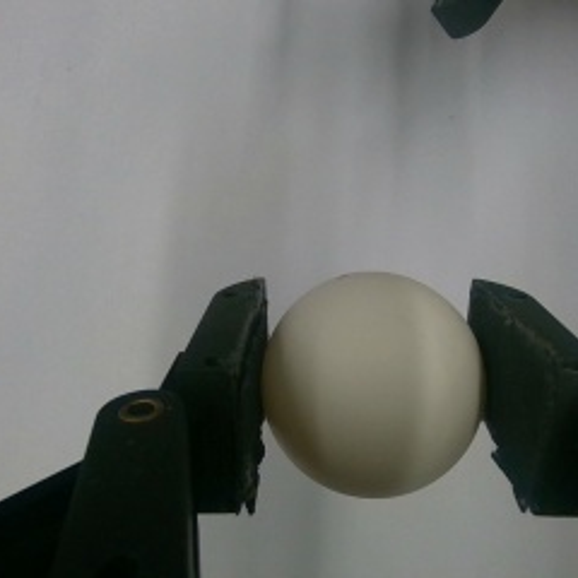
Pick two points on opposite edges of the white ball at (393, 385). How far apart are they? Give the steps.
Physical size ≈ 3.4 cm
Edges: (263, 385), (482, 385)
Apparent size = 482 - 263 = 219 px
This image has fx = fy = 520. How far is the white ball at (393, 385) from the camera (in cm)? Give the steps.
Depth = focal length · physical size / apparent size = 520 · 3.4 / 219 = 8.1 cm
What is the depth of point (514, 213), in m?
0.275
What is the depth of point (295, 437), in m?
0.079
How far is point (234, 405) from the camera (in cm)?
6.8
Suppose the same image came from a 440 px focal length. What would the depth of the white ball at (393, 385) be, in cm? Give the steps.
Depth = focal length · physical size / apparent size = 440 · 3.4 / 219 = 6.8 cm
